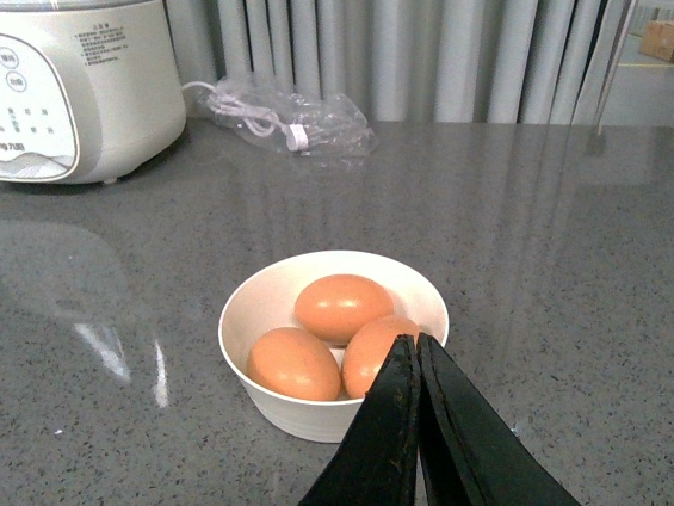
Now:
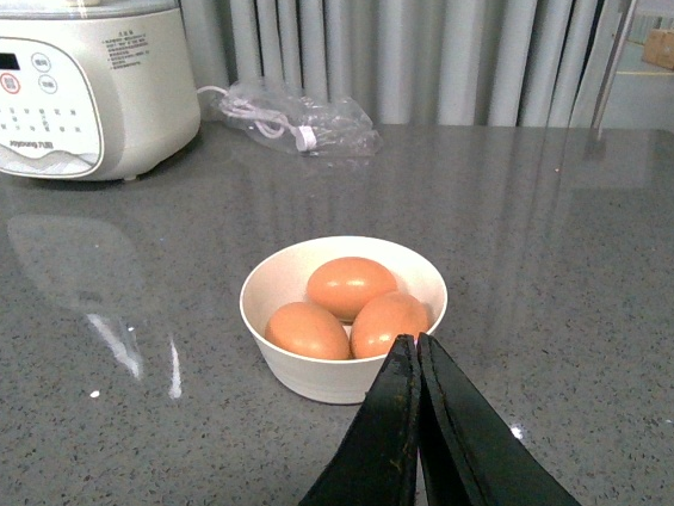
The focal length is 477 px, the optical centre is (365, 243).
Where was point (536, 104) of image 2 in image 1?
[537, 100]
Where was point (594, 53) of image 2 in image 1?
[598, 48]
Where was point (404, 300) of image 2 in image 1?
[401, 325]
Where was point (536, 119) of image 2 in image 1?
[537, 116]
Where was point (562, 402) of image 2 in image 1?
[575, 438]
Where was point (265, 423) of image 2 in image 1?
[247, 465]
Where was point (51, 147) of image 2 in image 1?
[23, 149]
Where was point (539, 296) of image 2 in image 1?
[546, 313]
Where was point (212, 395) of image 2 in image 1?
[189, 432]
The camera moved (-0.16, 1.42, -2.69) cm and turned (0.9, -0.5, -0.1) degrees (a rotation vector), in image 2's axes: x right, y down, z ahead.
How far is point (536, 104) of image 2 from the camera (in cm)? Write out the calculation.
Match in image 1: (537, 100)
Lens distortion: small
With the camera's turn undone = (537, 100) rotated by (-0.9, 0.5, 0.1) degrees = (541, 108)
Disparity in x = 541 - 536 = 5 px, too small to triangulate
Depth ≈ 71.7 cm
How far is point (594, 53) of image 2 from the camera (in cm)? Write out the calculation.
Match in image 1: (598, 48)
Lens distortion: small
With the camera's turn undone = (598, 48) rotated by (-0.9, 0.5, 0.1) degrees = (602, 56)
Disparity in x = 602 - 594 = 8 px, too small to triangulate
Depth ≈ 67.7 cm
